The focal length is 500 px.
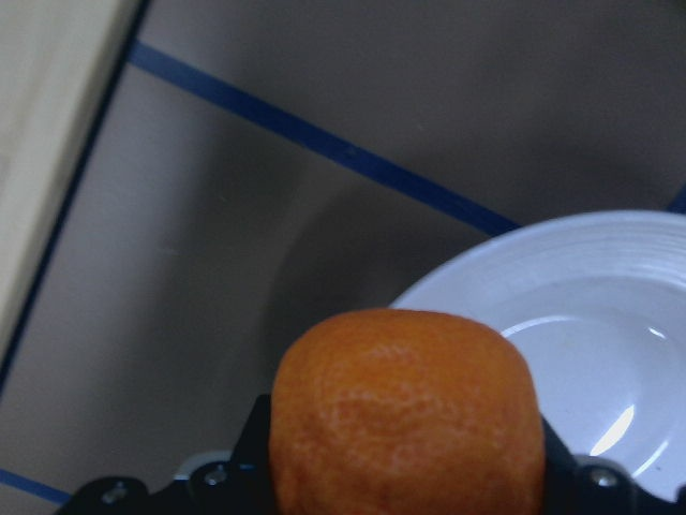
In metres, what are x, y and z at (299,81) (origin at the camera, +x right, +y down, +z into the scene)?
(-0.019, -0.068, 0.193)

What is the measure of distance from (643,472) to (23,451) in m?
0.31

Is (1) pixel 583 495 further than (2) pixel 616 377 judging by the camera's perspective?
No

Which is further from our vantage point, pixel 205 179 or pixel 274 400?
pixel 205 179

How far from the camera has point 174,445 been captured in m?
0.25

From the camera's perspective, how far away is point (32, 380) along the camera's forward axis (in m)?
0.24

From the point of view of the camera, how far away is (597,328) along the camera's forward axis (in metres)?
0.22

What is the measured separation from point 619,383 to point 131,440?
0.784 ft

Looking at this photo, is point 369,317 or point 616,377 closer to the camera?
point 369,317

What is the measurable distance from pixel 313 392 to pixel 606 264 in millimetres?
135

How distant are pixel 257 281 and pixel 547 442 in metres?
0.14

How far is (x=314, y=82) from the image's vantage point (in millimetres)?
193

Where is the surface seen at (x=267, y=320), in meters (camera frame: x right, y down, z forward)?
(-0.037, 0.029, 0.227)

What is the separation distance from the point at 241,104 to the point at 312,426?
0.427ft

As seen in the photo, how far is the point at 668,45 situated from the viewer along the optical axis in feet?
0.61

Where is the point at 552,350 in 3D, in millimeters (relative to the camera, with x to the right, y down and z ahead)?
(92, 42, 223)

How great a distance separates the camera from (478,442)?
0.388 ft

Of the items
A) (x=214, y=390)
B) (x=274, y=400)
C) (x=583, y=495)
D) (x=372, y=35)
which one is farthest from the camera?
(x=214, y=390)

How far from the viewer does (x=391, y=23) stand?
18.5cm

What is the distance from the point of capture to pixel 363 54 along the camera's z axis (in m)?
0.19

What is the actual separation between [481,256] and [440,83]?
70 millimetres

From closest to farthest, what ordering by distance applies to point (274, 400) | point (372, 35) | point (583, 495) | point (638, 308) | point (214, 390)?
point (583, 495)
point (274, 400)
point (372, 35)
point (638, 308)
point (214, 390)

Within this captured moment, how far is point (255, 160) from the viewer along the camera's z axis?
203mm
